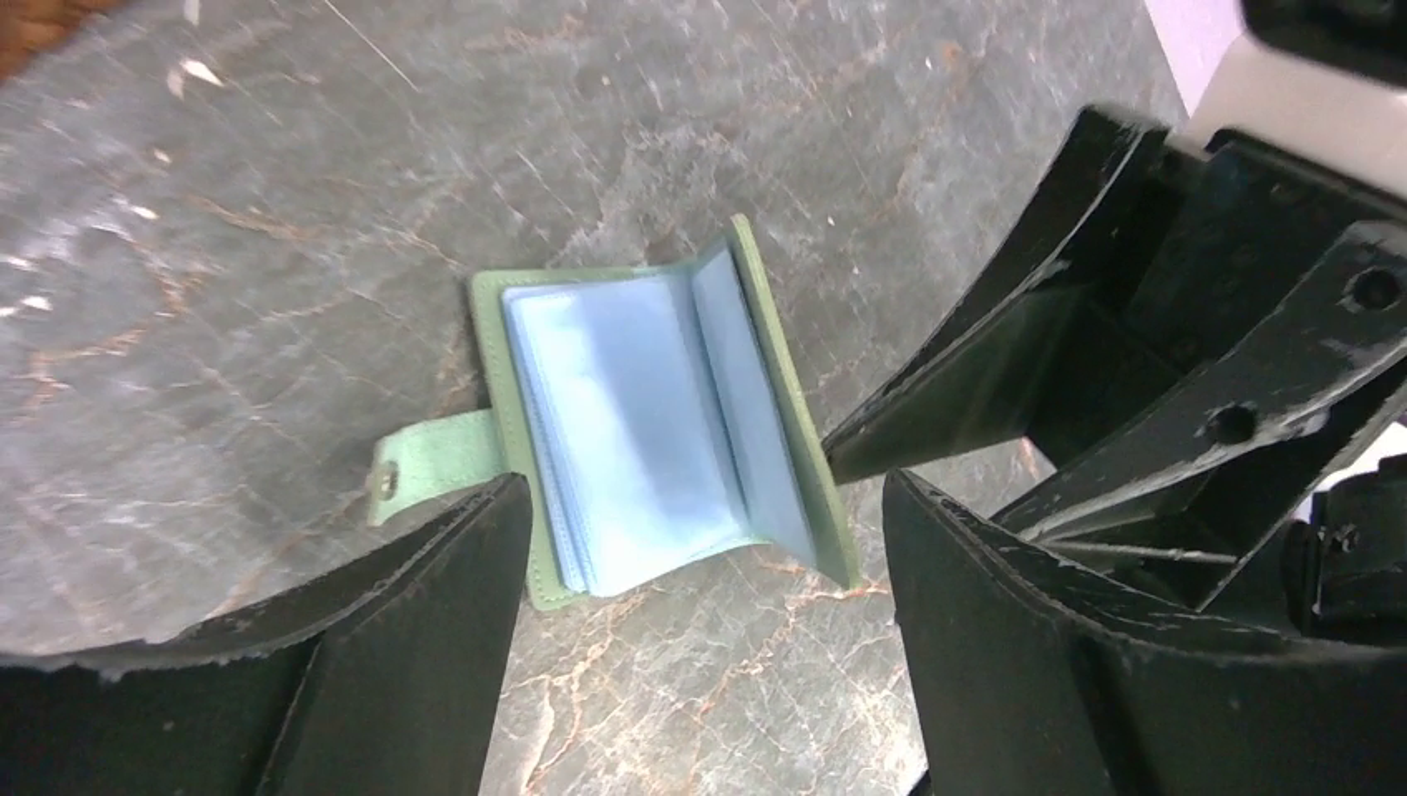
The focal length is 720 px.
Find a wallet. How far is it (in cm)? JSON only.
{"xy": [647, 418], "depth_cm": 24.0}
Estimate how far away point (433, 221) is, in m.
0.217
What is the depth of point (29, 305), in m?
0.164
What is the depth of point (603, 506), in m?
0.227
